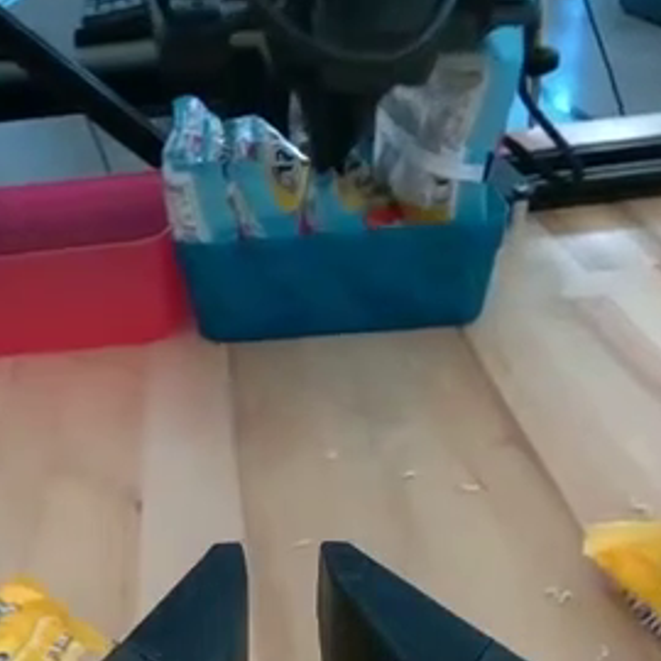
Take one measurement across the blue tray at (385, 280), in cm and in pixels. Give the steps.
Physical size ≈ 17.2 cm
Edges: (195, 306), (496, 254)
Apparent size = √((496 − 195)² + (306 − 254)²) = 305 px
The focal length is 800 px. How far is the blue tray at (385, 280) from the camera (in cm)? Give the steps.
Distance = focal length × physical size ÷ apparent size = 800 × 17.2 ÷ 305 = 45.1 cm
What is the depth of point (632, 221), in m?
0.55
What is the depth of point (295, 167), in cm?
42.3
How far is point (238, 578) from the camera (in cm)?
9.3
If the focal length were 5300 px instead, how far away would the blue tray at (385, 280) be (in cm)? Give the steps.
Distance = focal length × physical size ÷ apparent size = 5300 × 17.2 ÷ 305 = 298.9 cm
